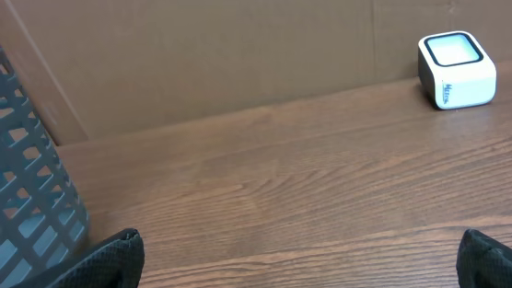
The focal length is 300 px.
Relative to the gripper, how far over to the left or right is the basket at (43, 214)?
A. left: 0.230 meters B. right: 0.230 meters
A. left: 0.230 meters
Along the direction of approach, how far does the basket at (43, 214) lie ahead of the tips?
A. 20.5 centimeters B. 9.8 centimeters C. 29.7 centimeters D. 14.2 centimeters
D. 14.2 centimeters
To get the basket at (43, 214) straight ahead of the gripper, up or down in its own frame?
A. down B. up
A. down
